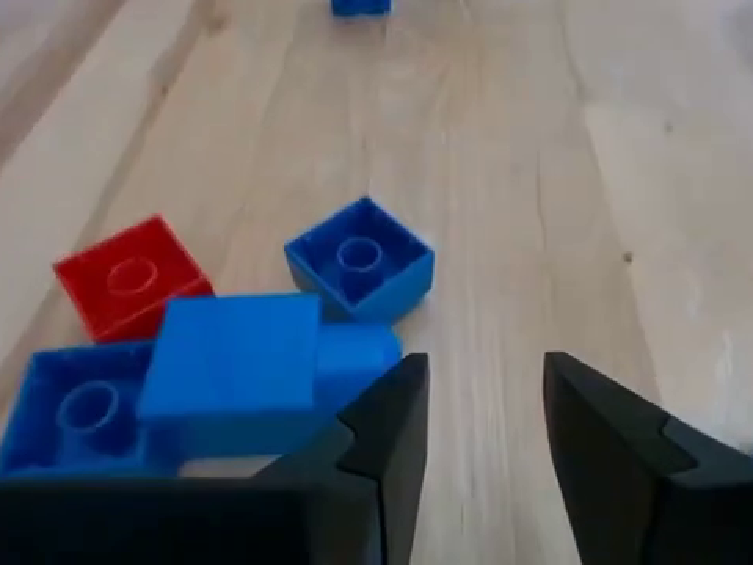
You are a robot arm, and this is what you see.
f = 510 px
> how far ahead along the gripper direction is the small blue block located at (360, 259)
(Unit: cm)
5.1 cm.
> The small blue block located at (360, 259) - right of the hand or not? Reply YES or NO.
NO.
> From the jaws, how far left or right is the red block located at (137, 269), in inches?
Left: 3.8 in.
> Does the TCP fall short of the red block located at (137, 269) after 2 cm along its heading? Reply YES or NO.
YES.
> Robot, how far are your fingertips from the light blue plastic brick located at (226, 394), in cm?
5.7 cm.
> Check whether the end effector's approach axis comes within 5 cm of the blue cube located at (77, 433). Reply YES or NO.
NO.
